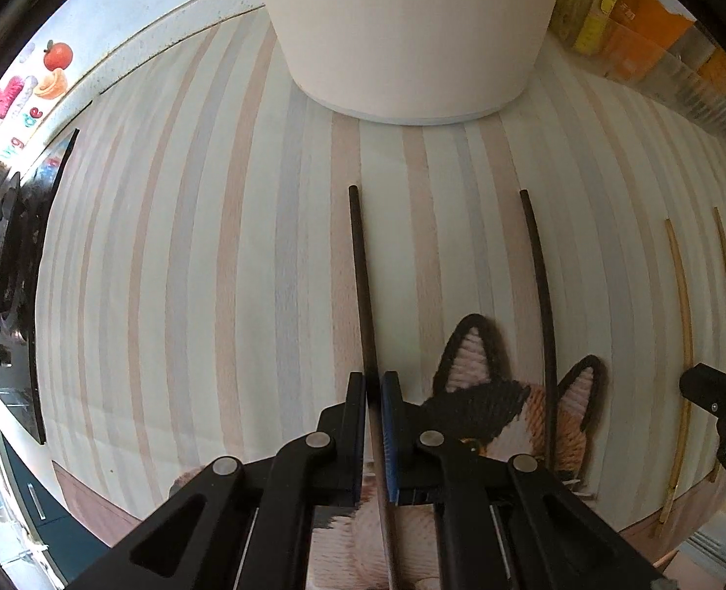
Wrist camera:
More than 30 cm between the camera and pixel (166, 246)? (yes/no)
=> no
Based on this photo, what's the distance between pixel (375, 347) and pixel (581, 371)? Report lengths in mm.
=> roughly 112 mm
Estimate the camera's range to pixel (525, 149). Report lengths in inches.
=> roughly 5.8 in
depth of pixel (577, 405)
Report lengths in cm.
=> roughly 12.1 cm
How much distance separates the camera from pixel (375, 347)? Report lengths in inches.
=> roughly 5.5 in
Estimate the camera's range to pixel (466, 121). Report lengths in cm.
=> roughly 15.2 cm
